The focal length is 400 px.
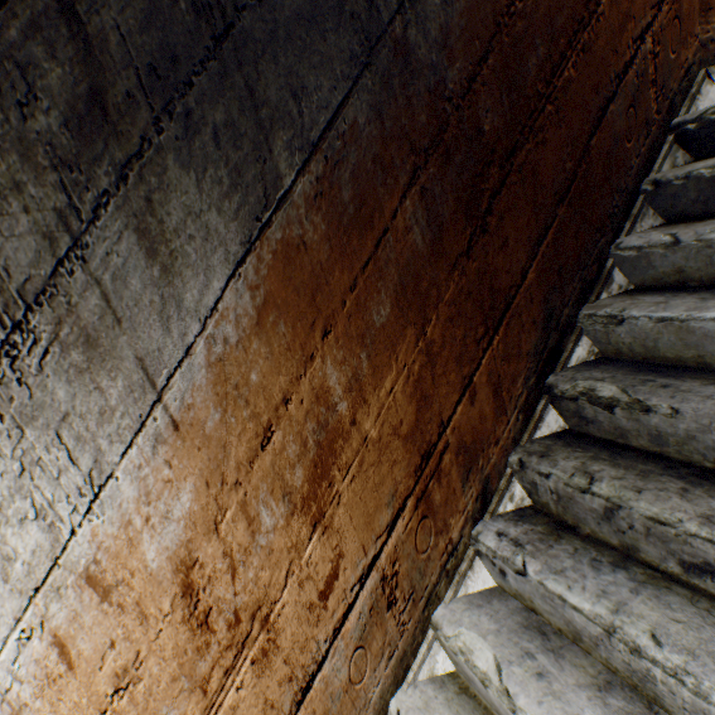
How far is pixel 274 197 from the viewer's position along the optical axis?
95cm

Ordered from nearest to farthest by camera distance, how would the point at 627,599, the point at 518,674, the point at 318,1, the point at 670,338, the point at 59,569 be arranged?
the point at 59,569 < the point at 318,1 < the point at 627,599 < the point at 518,674 < the point at 670,338

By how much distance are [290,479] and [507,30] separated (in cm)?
145

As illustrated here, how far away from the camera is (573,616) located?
43.5 inches

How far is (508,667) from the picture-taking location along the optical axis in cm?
114

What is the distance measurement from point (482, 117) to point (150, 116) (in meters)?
0.92

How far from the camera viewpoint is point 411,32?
1086 mm

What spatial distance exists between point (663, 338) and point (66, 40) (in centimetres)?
172

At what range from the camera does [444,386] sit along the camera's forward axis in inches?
50.6

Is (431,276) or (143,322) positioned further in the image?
(431,276)

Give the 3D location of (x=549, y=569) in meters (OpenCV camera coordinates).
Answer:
(0.57, 0.63, 1.19)

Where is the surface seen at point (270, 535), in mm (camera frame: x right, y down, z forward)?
(-230, 469, 1041)

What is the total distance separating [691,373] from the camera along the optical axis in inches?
50.0

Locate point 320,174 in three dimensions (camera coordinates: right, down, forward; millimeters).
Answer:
(-91, -448, 1003)

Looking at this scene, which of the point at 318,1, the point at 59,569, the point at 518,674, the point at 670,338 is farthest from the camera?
the point at 670,338

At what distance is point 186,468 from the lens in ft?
3.01

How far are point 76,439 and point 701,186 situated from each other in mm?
2108

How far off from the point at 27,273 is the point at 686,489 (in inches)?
63.8

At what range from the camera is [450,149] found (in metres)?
1.19

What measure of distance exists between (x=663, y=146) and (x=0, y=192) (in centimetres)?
222

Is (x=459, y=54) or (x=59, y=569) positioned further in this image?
(x=459, y=54)

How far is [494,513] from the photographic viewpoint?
145 cm

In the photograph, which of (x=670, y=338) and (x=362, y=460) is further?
(x=670, y=338)
